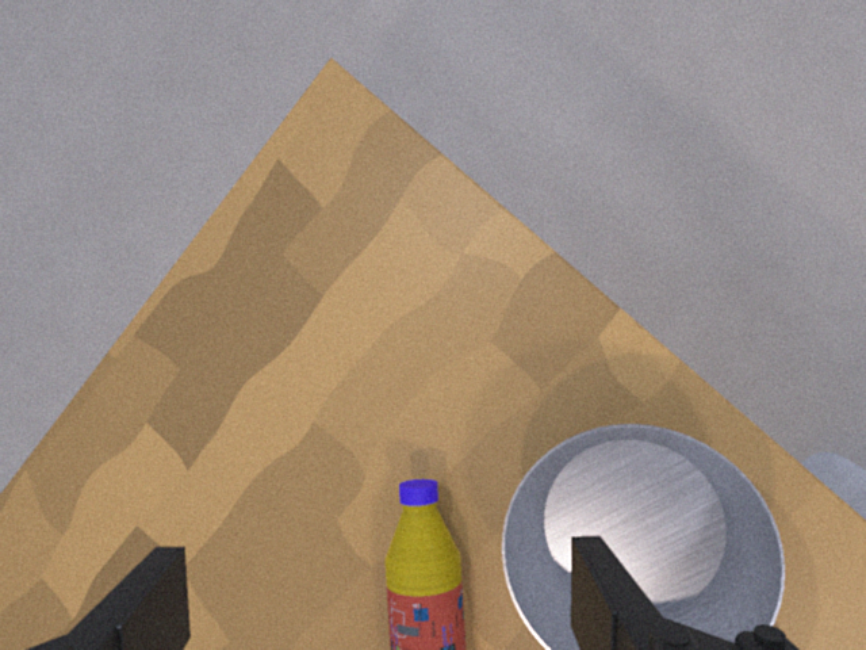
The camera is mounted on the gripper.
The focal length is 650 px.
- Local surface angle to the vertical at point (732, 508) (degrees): 23°
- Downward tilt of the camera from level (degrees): 75°
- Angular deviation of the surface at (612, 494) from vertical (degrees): 90°
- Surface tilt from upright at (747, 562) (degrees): 20°
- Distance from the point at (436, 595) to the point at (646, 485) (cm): 17.4 cm
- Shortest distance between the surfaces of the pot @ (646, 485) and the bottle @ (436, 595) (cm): 5.0 cm
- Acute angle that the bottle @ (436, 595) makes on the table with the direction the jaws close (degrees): 87°
